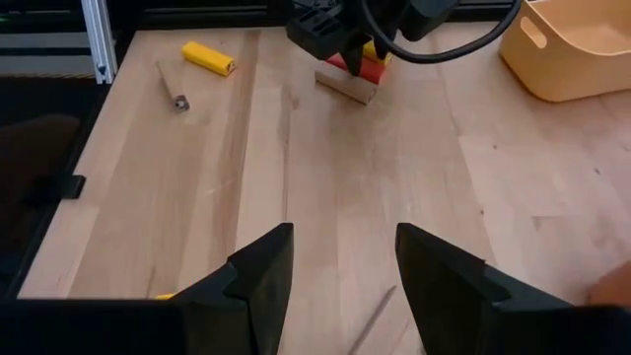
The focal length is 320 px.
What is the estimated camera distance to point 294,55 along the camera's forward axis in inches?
16.77

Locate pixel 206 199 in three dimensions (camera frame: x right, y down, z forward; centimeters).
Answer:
(-11.2, 2.0, 31.7)

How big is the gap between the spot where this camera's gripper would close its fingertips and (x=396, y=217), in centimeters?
20.6

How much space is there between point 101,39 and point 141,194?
229 millimetres

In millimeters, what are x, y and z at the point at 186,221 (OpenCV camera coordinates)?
(-127, 40, 304)

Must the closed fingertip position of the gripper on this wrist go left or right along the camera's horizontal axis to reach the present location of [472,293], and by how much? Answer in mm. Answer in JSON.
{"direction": "right", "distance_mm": 20}

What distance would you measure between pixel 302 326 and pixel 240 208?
12.3 centimetres

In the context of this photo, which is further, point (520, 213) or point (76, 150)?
point (76, 150)

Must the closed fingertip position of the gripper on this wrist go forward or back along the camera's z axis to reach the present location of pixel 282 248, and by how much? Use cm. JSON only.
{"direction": "back", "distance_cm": 2.7}

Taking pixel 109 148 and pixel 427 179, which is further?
pixel 109 148

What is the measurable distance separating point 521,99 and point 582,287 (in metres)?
0.22

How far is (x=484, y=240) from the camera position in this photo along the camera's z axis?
0.29 metres

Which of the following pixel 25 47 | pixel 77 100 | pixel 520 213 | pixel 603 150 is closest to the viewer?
pixel 520 213

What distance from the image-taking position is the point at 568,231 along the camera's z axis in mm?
294

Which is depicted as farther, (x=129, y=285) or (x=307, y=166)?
(x=307, y=166)

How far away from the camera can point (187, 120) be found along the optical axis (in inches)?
14.56

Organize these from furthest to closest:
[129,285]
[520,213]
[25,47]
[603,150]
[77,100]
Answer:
[25,47], [77,100], [603,150], [520,213], [129,285]

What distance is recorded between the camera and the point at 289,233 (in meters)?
0.09

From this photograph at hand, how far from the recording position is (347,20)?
1.006 ft

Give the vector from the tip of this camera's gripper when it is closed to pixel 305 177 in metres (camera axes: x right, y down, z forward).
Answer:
(-0.025, -0.021, 0.219)

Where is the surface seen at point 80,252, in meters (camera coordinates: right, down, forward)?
(-0.220, 0.068, 0.290)

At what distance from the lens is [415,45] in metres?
0.43

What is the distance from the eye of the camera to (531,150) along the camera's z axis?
0.34 meters

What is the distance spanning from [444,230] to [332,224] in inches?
4.09

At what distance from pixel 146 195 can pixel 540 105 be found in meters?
0.45

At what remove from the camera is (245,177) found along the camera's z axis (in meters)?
0.33

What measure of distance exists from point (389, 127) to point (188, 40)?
31.0cm
